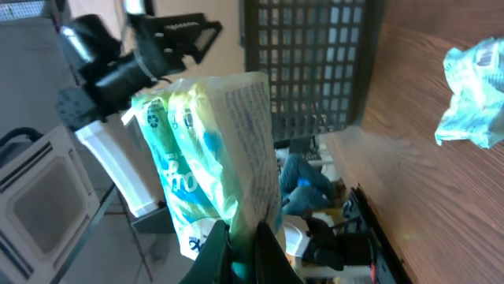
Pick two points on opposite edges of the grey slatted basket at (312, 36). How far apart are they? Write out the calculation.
True size ≈ 26.5 cm
Edges: (246, 70), (370, 70)
Size in the image = 370 - 246 = 124 px
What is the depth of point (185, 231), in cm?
10.0
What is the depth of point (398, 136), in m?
0.44
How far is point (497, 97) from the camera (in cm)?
24.4
